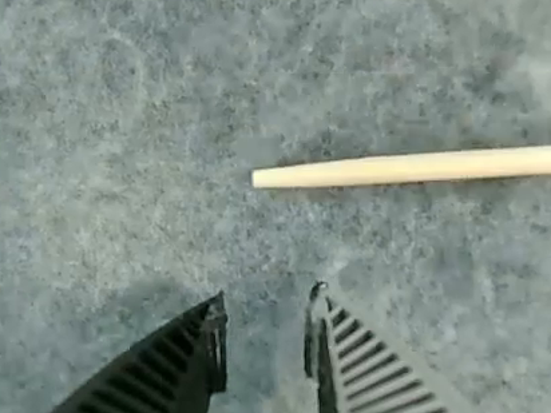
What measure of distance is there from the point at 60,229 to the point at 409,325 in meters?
0.084

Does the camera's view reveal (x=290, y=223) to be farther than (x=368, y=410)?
Yes

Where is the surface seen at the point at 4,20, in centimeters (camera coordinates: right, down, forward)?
(-6.6, -4.5, 14.8)

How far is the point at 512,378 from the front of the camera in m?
0.125

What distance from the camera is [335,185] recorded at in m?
0.131

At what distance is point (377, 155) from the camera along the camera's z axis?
0.130 m

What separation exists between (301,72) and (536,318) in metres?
0.071

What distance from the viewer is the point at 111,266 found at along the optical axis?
0.465 ft

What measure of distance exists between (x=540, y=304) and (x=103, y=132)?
0.103 m

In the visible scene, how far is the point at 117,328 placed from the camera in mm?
141

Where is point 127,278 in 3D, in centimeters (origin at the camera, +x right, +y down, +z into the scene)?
(-3.5, 1.7, 14.1)

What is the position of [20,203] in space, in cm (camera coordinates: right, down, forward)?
(-6.2, -0.1, 14.6)

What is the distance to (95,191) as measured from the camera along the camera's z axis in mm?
142

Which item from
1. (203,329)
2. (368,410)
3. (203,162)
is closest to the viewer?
(368,410)

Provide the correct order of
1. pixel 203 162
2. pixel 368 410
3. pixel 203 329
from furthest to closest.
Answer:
1. pixel 203 162
2. pixel 203 329
3. pixel 368 410

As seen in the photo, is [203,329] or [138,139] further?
[138,139]

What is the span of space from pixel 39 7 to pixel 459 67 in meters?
0.098

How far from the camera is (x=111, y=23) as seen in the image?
0.142m

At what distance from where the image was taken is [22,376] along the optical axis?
0.480 feet

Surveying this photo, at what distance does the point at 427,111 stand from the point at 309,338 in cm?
5.3

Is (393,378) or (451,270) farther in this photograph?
(451,270)

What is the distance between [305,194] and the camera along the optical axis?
0.436 ft

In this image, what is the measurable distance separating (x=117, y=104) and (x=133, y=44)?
14 millimetres
